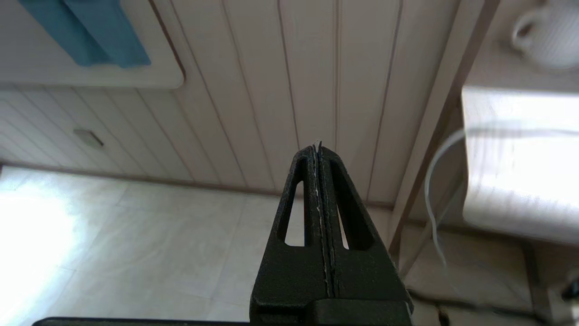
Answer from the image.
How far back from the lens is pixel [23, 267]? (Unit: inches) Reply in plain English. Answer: Along the camera's viewing axis, pixel [23, 267] is 47.6 in out.
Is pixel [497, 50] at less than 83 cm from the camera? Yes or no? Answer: Yes.
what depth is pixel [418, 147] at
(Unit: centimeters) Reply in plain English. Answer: From the lens, pixel [418, 147] is about 74.6 cm away.
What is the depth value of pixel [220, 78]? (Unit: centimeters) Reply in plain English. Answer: From the lens, pixel [220, 78] is about 78.2 cm away.
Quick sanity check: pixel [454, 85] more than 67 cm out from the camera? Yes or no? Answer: No.
